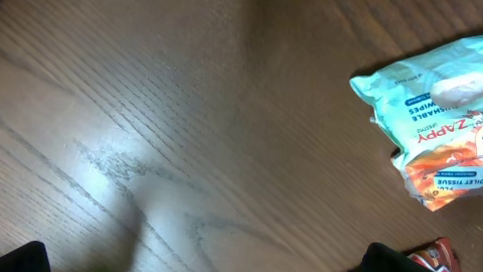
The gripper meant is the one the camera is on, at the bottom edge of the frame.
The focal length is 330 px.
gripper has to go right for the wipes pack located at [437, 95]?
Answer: yes
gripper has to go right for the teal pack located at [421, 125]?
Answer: yes
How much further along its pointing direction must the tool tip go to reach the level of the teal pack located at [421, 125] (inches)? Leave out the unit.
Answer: 6.1
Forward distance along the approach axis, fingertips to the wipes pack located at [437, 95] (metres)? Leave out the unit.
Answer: 0.164
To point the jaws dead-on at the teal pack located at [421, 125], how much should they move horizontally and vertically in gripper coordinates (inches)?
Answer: 6.4 right / 0.9 down
